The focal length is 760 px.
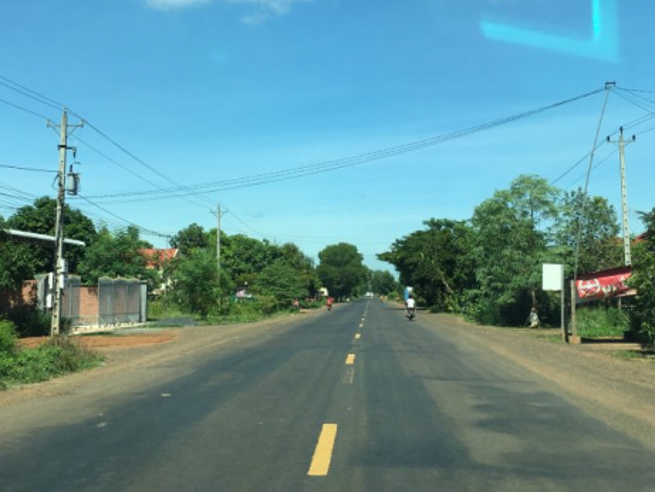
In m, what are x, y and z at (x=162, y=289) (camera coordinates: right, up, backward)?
(-16.31, -4.27, -75.43)

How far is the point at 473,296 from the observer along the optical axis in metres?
50.8

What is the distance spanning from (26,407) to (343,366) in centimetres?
724

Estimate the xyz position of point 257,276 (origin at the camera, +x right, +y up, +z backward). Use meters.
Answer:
(-7.10, -3.10, -77.71)

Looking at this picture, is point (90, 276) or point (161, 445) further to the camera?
point (90, 276)

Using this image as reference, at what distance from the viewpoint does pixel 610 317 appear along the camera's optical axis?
36110mm

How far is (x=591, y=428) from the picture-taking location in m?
9.71

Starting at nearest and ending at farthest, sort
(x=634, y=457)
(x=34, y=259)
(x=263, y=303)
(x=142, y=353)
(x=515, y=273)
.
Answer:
1. (x=634, y=457)
2. (x=142, y=353)
3. (x=34, y=259)
4. (x=515, y=273)
5. (x=263, y=303)

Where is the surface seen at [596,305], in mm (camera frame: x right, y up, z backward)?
(13913, -3043, -39569)

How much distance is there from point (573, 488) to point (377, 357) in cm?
1269

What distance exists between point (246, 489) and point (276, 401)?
5129 millimetres

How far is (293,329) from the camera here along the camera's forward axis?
1407 inches

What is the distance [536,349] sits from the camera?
2459 centimetres

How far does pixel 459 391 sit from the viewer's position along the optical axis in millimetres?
13011

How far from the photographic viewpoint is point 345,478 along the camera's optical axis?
276 inches

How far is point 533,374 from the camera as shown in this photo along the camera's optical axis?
16.1 meters

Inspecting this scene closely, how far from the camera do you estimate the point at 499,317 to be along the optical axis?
1806 inches

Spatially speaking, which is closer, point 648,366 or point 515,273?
point 648,366

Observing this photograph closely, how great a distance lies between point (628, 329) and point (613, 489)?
25.7 meters

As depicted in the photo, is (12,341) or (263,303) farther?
(263,303)

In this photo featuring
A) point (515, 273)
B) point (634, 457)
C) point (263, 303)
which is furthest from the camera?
point (263, 303)

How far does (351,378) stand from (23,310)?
949 inches

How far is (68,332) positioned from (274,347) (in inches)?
552
